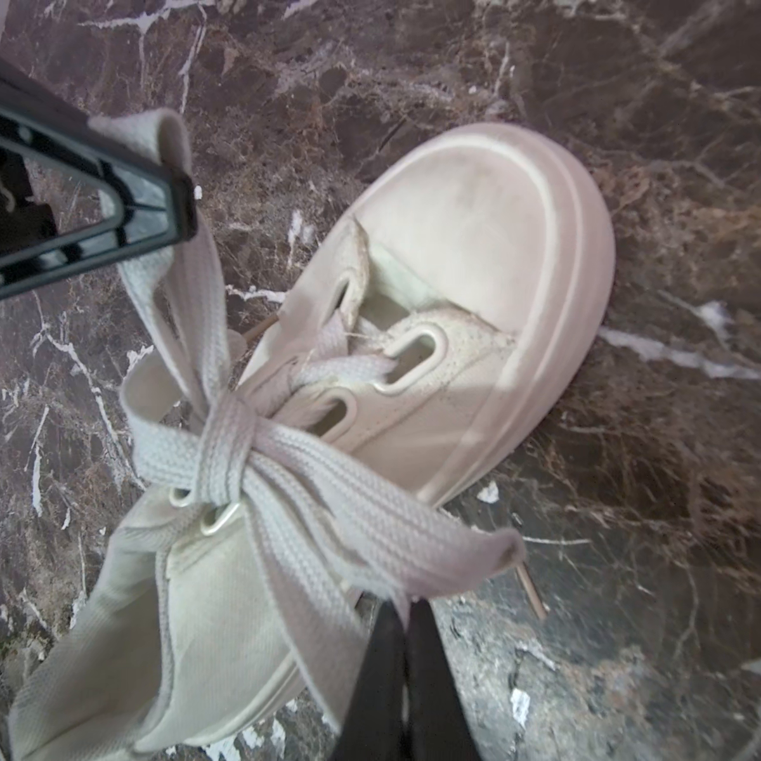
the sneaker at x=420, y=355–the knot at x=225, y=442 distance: 0.056 m.
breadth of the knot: 0.013 m.
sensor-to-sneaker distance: 0.121 m.
